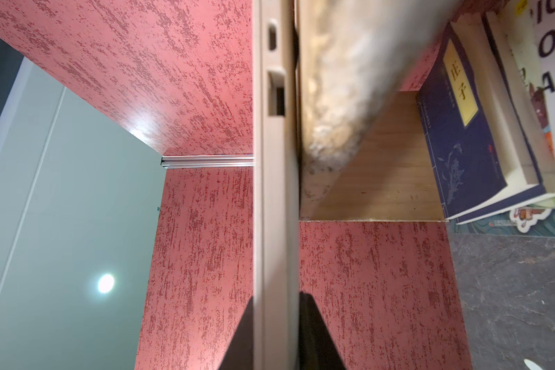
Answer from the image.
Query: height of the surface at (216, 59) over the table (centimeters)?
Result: 58.1 cm
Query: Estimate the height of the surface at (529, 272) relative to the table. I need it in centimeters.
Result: 0.0 cm
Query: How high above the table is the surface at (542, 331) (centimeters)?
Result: 0.0 cm
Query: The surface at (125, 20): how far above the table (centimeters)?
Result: 69.9 cm
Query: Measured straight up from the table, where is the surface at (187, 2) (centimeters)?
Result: 58.7 cm
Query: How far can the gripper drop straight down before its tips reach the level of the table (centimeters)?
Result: 43.9 cm
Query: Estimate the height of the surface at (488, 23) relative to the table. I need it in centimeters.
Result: 23.8 cm
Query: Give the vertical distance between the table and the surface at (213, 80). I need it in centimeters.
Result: 60.5 cm
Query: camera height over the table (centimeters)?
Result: 43.1 cm
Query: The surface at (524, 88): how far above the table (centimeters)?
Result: 23.0 cm
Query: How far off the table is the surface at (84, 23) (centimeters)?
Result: 76.9 cm
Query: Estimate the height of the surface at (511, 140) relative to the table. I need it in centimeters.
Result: 25.1 cm
